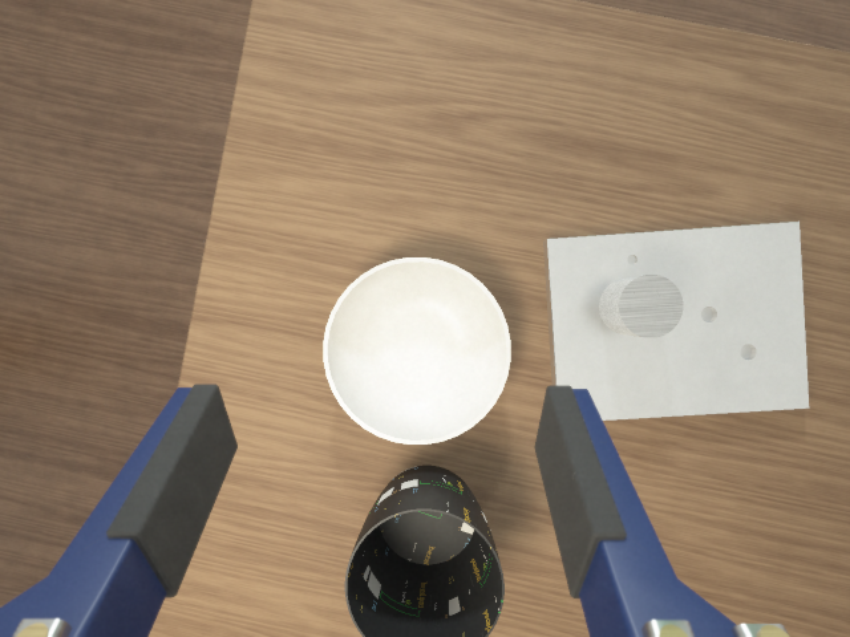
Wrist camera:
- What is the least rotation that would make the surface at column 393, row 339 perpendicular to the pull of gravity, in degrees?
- 0 degrees
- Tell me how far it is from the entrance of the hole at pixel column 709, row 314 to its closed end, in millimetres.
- 5 millimeters
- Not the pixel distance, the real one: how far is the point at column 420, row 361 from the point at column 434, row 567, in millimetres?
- 154 millimeters
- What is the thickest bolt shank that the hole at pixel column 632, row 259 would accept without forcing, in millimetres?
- 7 millimeters
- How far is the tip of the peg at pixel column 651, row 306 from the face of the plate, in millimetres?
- 37 millimeters
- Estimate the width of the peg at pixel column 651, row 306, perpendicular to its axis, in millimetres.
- 41 millimeters
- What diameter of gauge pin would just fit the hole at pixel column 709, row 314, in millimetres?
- 12 millimeters
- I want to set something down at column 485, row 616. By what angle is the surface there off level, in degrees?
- 89 degrees
